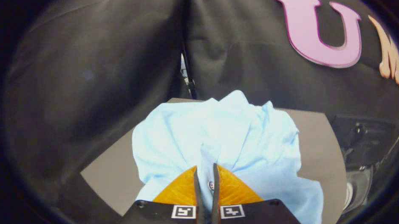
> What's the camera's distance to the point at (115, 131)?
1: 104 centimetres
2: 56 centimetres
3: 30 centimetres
3
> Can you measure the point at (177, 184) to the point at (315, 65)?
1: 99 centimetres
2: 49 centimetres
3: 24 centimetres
2
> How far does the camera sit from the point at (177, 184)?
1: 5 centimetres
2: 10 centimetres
2
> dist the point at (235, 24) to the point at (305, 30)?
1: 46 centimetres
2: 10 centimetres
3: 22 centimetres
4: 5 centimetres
3
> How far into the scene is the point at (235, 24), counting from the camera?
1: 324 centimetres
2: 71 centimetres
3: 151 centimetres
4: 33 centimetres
4
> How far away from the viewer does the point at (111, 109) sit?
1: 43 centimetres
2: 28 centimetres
2
